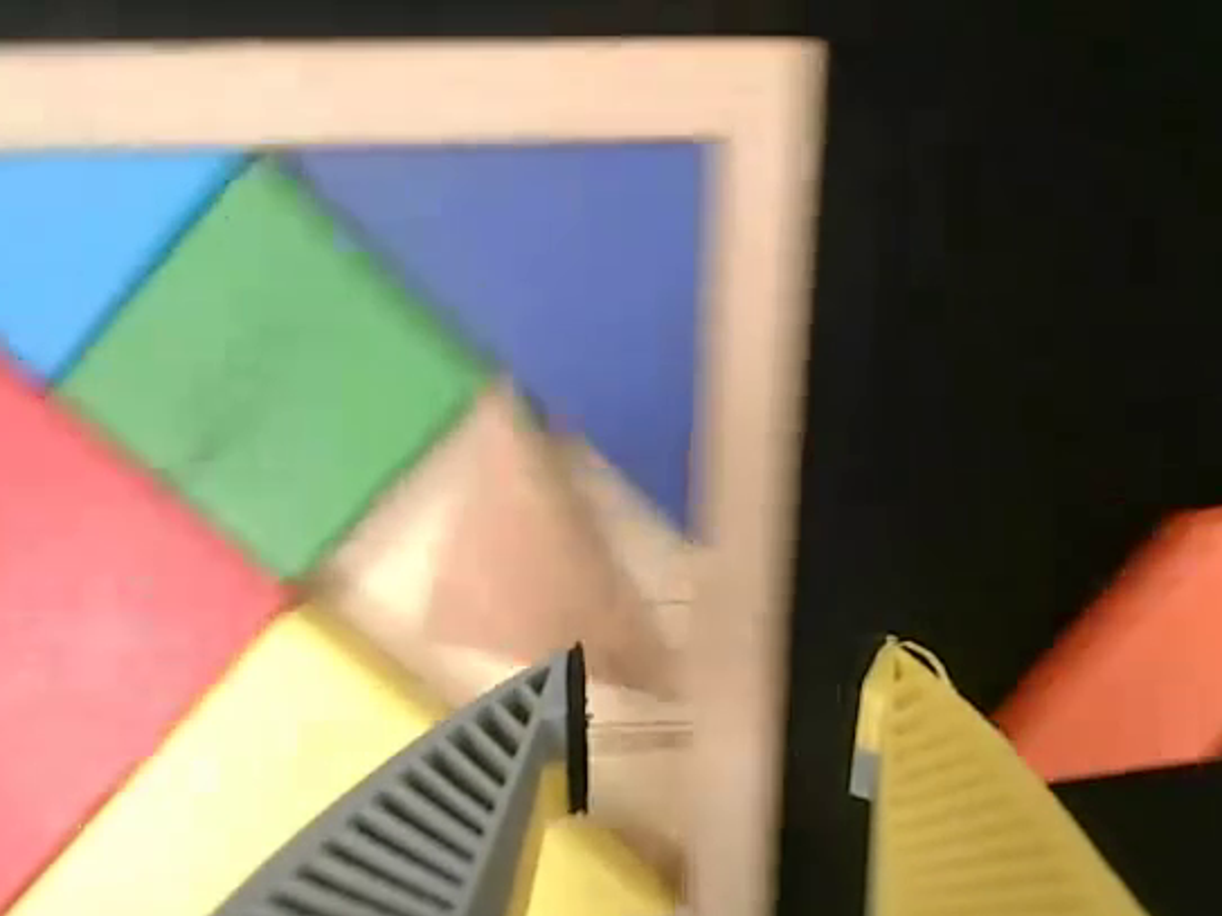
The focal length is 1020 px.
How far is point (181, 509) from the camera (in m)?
0.13
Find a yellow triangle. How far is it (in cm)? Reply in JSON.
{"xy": [275, 775], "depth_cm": 13.8}
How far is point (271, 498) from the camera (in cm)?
12.9
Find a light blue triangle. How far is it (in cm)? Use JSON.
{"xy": [50, 226], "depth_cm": 11.8}
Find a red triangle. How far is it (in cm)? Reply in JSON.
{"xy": [75, 631], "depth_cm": 13.1}
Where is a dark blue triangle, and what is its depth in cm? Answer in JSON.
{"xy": [559, 273], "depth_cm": 12.5}
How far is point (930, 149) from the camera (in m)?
0.12
